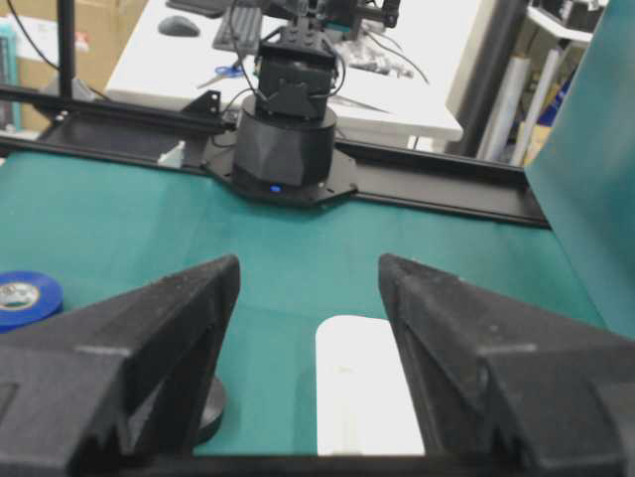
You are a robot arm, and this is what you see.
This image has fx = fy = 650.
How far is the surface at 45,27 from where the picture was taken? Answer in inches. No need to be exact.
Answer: 88 in
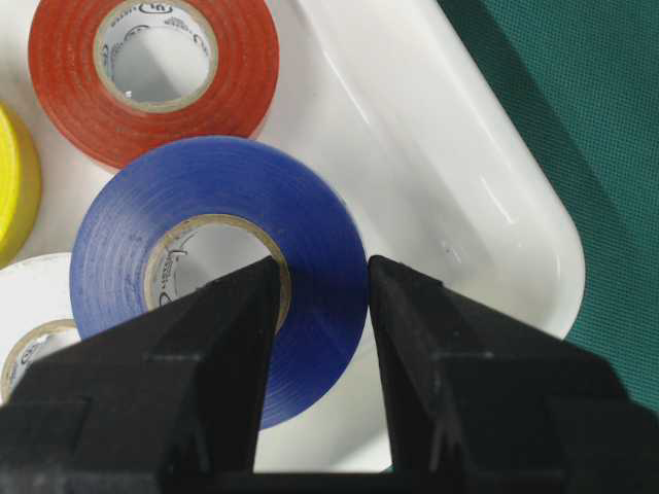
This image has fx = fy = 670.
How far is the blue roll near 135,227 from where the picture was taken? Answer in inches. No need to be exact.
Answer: 6 in
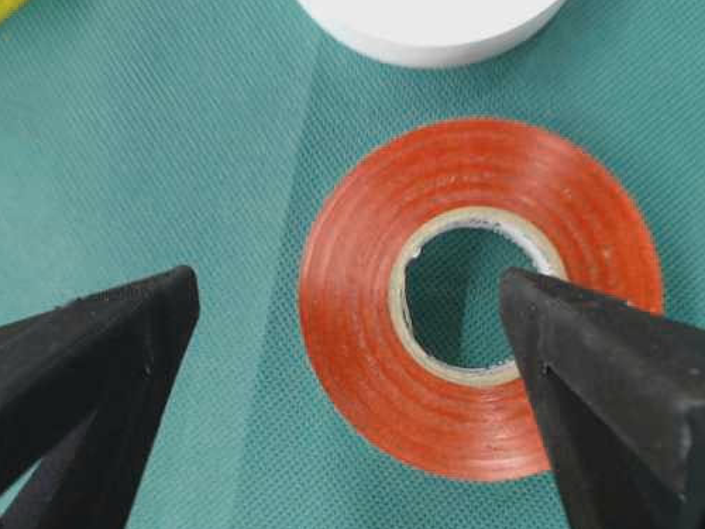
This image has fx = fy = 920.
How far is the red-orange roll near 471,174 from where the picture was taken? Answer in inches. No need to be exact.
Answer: 7 in
